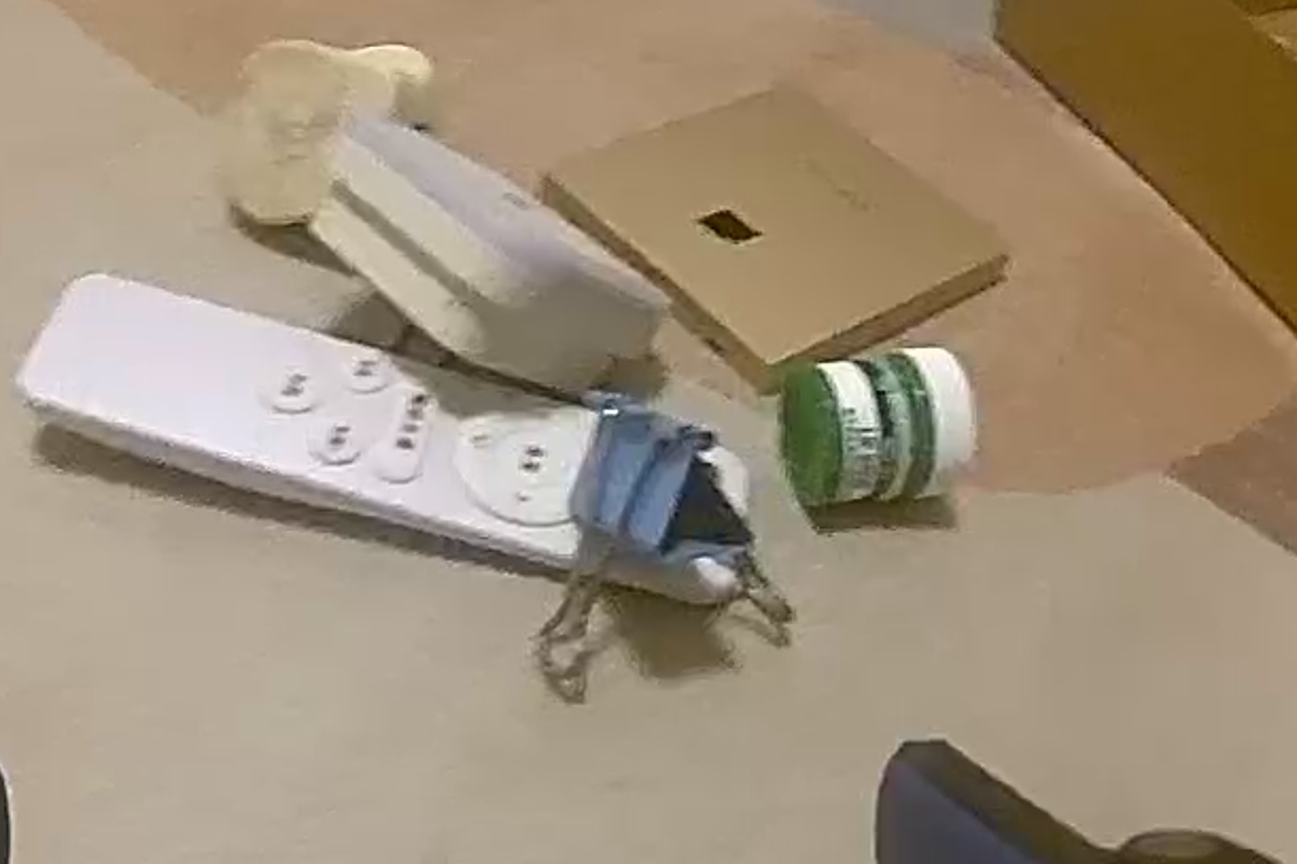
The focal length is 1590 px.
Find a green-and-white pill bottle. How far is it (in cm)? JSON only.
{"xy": [877, 425], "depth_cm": 30.7}
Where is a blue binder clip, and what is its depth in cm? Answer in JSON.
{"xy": [665, 504], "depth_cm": 27.3}
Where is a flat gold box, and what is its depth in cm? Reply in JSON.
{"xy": [771, 238], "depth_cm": 37.8}
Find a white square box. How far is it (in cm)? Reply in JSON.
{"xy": [491, 266], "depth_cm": 29.9}
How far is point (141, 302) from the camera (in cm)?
32.7
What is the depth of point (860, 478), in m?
0.310
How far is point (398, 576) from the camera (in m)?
0.304
